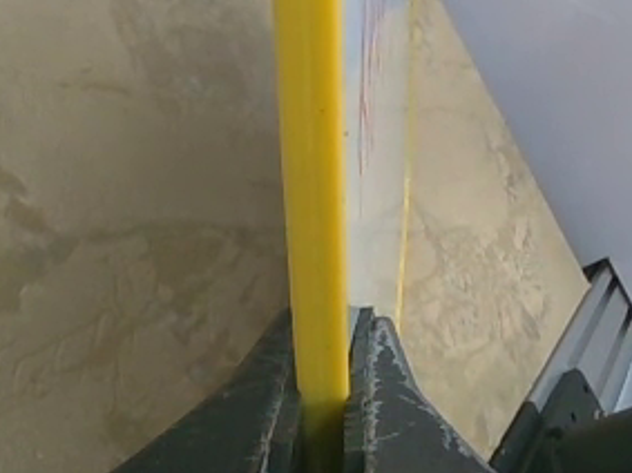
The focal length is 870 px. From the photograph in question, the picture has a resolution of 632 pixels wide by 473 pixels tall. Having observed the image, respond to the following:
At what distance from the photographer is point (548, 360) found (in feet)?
1.826

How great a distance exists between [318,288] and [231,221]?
0.262m

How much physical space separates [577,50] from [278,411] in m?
0.645

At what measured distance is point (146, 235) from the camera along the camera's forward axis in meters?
0.318

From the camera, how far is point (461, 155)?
1.922ft

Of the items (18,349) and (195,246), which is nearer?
(18,349)

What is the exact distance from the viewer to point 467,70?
671mm

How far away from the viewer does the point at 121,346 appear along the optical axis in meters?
0.288

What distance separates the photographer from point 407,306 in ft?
1.462

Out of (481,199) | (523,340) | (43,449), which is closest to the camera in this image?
(43,449)

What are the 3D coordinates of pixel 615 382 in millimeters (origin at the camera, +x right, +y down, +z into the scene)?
(218, 106, 624)

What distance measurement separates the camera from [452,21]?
72.7cm

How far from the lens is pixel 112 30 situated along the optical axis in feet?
1.146

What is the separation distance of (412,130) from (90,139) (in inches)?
10.74

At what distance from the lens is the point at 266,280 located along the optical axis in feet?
1.189

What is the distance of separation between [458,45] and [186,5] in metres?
0.330

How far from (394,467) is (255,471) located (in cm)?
1.4

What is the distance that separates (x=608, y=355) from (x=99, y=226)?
45.2 centimetres

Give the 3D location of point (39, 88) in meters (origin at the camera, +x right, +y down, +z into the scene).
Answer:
(-0.095, -0.051, 0.305)

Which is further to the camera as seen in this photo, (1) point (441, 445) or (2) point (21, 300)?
(2) point (21, 300)

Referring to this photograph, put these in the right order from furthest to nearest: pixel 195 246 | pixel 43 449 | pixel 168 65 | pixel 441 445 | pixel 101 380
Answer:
1. pixel 168 65
2. pixel 195 246
3. pixel 101 380
4. pixel 43 449
5. pixel 441 445

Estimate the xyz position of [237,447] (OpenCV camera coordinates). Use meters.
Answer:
(-0.008, 0.023, 0.095)

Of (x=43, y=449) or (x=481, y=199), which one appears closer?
(x=43, y=449)
